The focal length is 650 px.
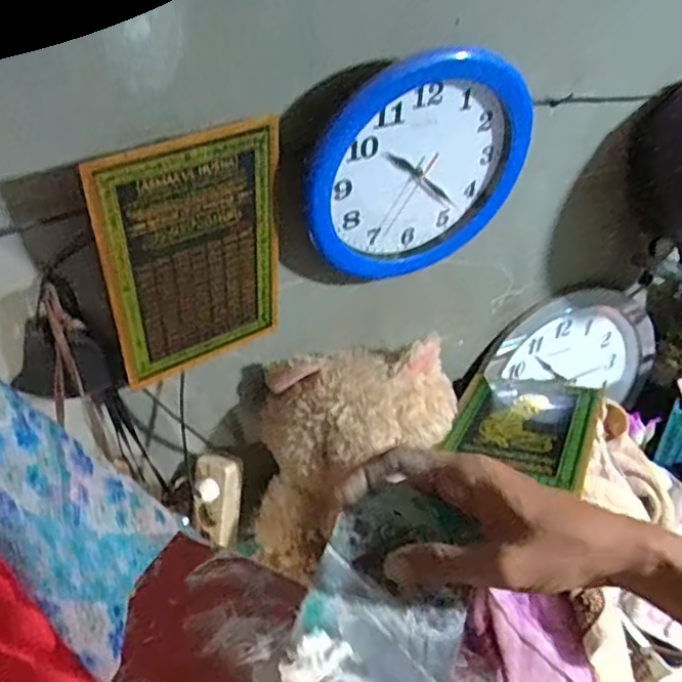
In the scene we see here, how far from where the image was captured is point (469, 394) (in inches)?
43.74

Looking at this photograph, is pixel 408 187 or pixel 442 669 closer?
pixel 442 669

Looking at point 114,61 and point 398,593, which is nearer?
point 398,593

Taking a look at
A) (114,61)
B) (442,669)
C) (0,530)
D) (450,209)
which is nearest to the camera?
(442,669)

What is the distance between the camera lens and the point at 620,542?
326mm

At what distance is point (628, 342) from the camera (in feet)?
3.901

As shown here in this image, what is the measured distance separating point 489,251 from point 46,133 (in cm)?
66.5

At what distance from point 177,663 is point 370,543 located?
0.415 feet

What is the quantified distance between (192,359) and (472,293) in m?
0.482

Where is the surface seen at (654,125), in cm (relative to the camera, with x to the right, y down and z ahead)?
(44.0, -30.2, 91.4)

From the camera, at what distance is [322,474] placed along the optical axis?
85.4 cm

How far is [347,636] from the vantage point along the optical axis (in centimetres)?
32.1

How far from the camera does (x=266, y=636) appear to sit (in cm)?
37.7

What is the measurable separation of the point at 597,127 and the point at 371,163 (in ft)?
1.183

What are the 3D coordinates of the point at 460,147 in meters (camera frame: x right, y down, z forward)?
(0.139, -0.224, 0.757)

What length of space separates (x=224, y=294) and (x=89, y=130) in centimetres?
23.3

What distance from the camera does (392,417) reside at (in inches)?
33.05

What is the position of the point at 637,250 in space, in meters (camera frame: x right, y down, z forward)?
(0.484, -0.148, 1.064)

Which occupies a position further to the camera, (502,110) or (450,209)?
(450,209)

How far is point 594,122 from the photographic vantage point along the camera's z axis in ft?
2.878

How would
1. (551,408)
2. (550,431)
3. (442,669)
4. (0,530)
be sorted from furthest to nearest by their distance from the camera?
(551,408), (550,431), (0,530), (442,669)

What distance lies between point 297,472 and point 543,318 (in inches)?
19.78

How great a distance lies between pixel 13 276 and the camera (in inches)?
25.90
